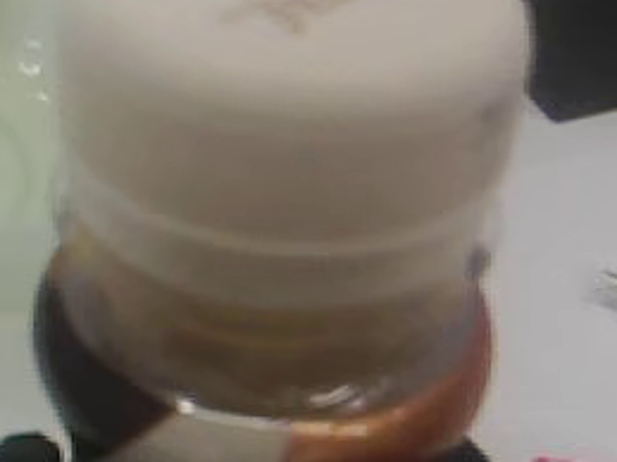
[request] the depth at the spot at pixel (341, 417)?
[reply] 80mm
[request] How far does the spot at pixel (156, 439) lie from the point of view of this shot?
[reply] 79mm
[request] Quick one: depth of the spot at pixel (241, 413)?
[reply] 79mm
